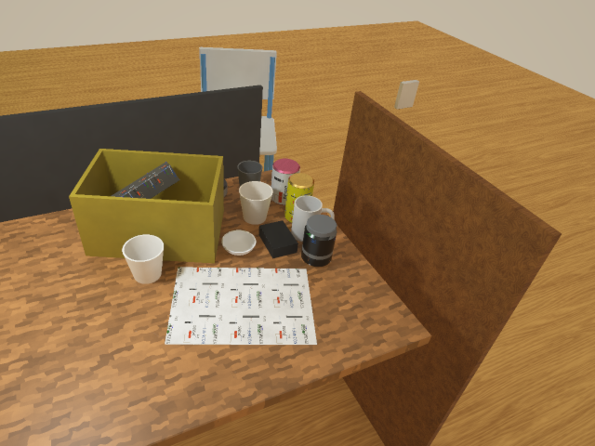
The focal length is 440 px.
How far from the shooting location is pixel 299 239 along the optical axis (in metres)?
1.113

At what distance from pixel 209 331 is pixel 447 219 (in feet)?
2.087

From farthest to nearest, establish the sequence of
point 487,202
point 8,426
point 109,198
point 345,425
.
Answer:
1. point 345,425
2. point 487,202
3. point 109,198
4. point 8,426

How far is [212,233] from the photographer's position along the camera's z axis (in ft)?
3.180

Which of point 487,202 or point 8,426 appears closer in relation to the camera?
point 8,426

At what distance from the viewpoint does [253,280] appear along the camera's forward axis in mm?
998

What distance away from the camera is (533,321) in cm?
222.3

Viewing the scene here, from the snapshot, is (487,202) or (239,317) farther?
(487,202)

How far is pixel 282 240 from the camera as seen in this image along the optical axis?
106.5 centimetres

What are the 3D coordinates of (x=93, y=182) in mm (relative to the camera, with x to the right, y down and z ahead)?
(-472, -93, 1001)

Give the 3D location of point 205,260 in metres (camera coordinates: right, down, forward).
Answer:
(-0.213, 0.088, 1.021)

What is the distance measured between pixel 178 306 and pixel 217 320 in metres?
0.091

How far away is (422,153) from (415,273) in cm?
34.7

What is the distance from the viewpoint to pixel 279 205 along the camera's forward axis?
122.4cm

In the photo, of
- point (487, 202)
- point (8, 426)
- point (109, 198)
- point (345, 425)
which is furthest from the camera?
point (345, 425)

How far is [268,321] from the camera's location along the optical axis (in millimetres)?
914

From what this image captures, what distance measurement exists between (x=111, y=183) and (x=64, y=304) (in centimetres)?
34.4

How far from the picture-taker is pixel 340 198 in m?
1.558

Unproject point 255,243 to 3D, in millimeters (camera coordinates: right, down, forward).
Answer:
(-101, 50, 1055)

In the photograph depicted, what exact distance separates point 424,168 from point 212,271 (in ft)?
1.943

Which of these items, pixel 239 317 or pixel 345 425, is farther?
pixel 345 425

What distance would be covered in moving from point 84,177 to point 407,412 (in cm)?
121.7

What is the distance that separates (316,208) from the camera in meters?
1.116
